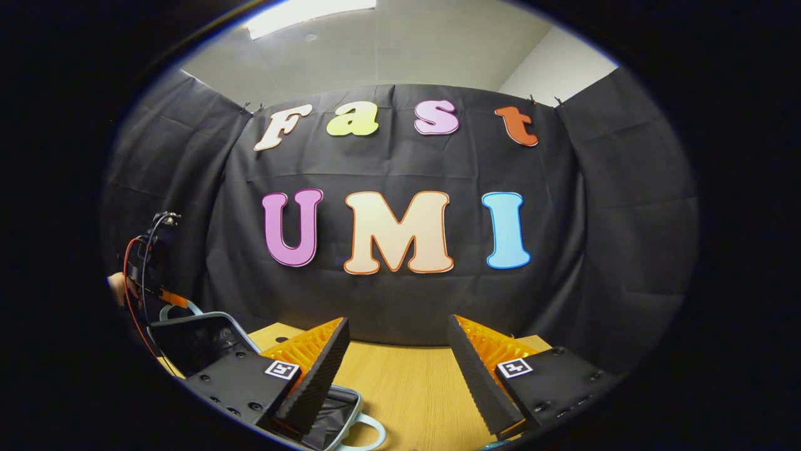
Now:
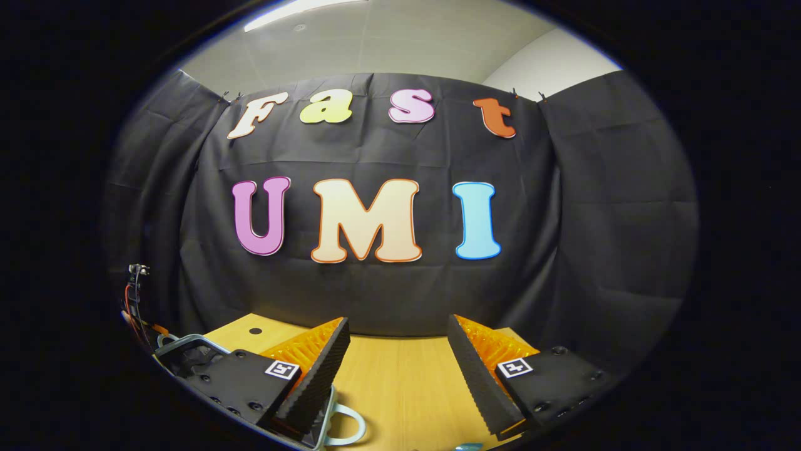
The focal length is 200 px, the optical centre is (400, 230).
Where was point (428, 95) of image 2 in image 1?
[451, 106]
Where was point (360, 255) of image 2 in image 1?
[393, 267]
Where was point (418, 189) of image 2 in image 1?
[448, 201]
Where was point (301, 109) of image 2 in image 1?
[327, 121]
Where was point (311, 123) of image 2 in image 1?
[339, 136]
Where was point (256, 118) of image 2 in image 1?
[282, 130]
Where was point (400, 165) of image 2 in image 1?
[430, 176]
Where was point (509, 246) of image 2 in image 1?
[537, 255]
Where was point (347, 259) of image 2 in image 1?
[380, 270]
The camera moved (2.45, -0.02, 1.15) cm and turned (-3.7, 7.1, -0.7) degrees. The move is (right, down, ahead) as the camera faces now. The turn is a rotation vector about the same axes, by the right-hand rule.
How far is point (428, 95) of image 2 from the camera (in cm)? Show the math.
In image 1: (451, 106)
Lens distortion: too large to triangulate
Depth by eye: about 70.7 cm
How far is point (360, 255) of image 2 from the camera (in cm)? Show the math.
In image 1: (393, 267)
Lens distortion: small
Without the rotation = (393, 267) rotated by (3.7, -7.1, 0.7) degrees = (368, 254)
Shift in x = 368 - 360 = 8 px, too small to triangulate
Depth by eye: about 63.2 cm
